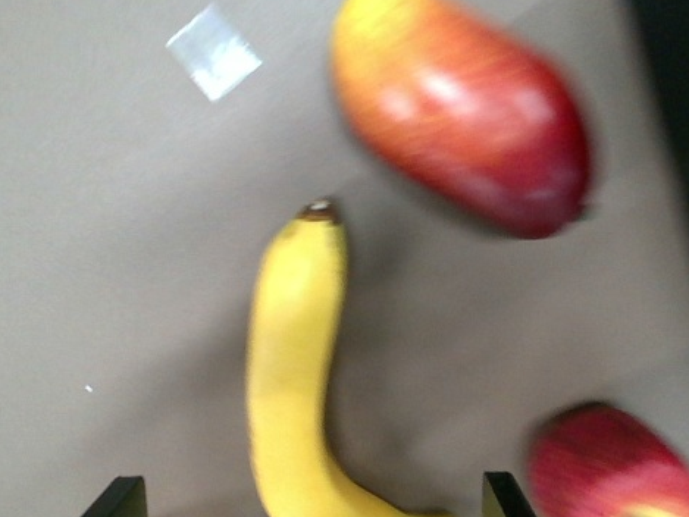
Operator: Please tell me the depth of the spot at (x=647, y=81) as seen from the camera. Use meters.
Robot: 0.248 m or so.
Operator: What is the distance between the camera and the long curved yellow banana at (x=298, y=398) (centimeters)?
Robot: Close to 23.3 cm.
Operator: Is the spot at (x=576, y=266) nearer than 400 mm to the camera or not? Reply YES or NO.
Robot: YES.
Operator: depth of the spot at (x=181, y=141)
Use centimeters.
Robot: Approximately 24.0 cm.
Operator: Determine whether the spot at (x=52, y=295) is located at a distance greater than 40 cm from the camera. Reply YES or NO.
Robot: NO.
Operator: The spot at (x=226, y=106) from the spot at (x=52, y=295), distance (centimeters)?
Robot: ~11.4 cm
